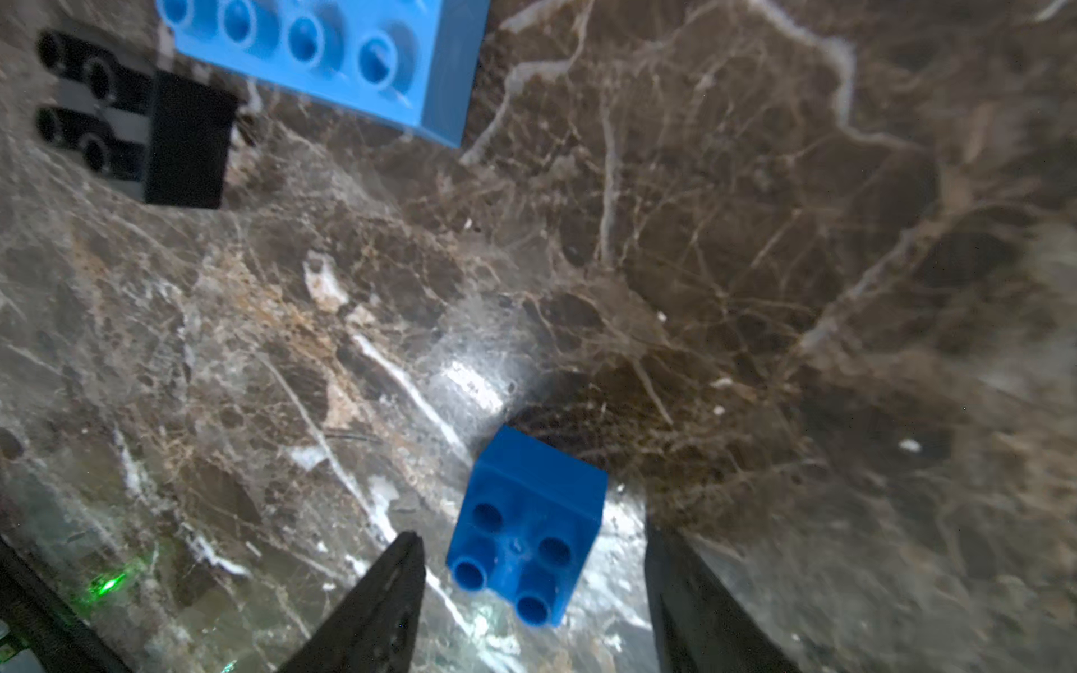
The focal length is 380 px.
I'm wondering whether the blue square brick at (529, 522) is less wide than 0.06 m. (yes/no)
yes
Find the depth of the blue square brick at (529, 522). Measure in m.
0.085 m
